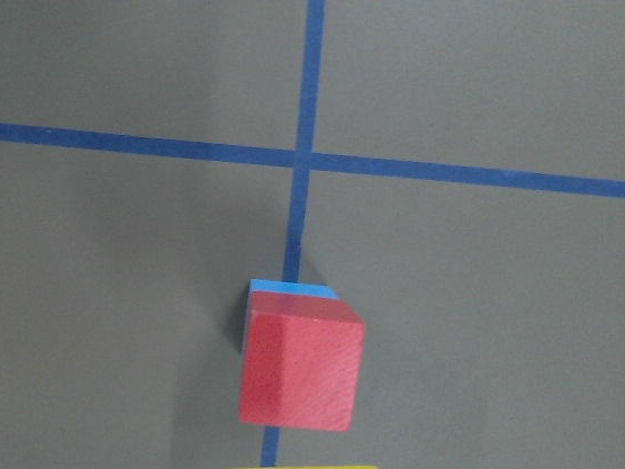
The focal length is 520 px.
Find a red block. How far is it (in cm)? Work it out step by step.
Location: (304, 340)
Endpoints: (244, 356), (358, 367)
Apparent size = sqrt((358 - 244)**2 + (367 - 356)**2) = 115 px
True size ~ 4.8 cm
Depth = focal length * true size / apparent size = 520 * 4.8 / 115 = 21.7 cm
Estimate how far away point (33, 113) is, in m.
0.280
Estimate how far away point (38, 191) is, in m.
0.286
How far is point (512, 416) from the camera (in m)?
0.321
